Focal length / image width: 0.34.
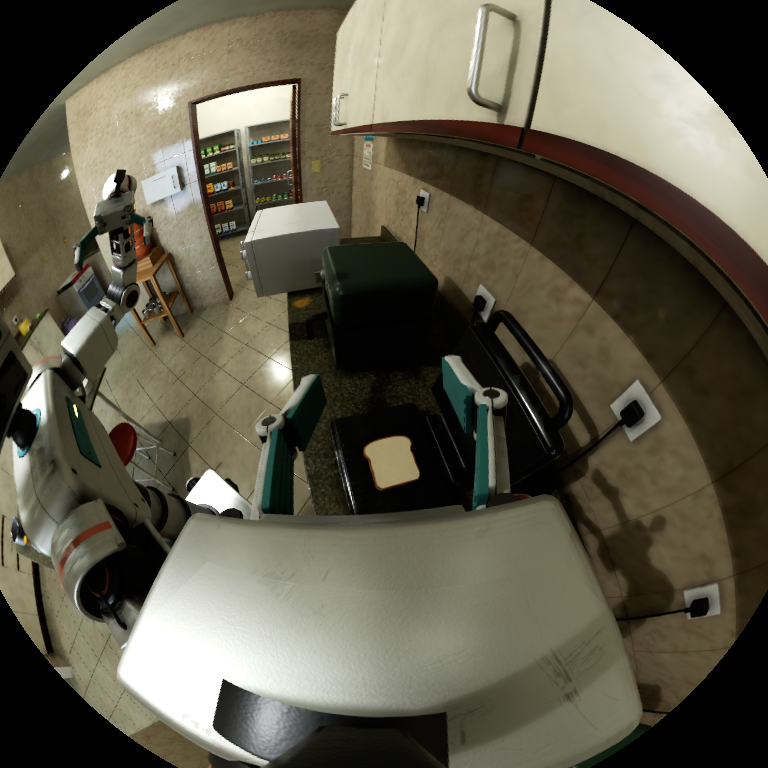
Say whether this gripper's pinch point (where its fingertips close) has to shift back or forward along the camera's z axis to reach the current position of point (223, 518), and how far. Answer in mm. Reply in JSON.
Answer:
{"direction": "back", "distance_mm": 120}

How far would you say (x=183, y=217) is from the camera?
4.944 feet

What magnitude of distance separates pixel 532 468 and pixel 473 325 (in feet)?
0.930

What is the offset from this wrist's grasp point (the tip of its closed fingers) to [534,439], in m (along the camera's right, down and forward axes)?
(0.230, 0.080, 0.175)

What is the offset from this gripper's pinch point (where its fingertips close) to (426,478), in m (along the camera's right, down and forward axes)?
(0.094, 0.201, 0.368)

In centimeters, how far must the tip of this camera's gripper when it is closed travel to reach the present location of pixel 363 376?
59.8

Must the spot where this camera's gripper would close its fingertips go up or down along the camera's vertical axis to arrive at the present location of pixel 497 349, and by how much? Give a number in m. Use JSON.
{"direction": "up", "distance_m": 0.065}

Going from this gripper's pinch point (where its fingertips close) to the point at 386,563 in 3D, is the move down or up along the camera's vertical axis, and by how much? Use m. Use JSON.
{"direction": "down", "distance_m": 0.029}

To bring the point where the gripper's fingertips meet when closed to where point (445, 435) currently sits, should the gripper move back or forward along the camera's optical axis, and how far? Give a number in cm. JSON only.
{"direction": "forward", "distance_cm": 41.1}

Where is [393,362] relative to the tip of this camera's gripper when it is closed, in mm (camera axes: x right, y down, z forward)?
(31, -71, 636)

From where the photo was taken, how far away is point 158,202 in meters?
1.270

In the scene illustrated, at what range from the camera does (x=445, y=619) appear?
29 mm

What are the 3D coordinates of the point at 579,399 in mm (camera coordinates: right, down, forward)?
(417, 33, 452)

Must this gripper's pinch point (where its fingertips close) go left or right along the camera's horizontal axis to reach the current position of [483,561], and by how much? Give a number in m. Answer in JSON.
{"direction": "right", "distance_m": 0.019}

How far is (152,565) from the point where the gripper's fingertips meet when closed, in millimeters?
413

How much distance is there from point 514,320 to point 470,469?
0.303m

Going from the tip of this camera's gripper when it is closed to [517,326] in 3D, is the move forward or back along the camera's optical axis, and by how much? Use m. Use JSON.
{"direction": "forward", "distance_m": 0.205}

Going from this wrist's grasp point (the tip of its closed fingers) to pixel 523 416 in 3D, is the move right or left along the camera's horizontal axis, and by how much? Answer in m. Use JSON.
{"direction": "right", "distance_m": 0.219}

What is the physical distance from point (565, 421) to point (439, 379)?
0.316 meters

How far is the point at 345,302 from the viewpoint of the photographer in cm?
57.2
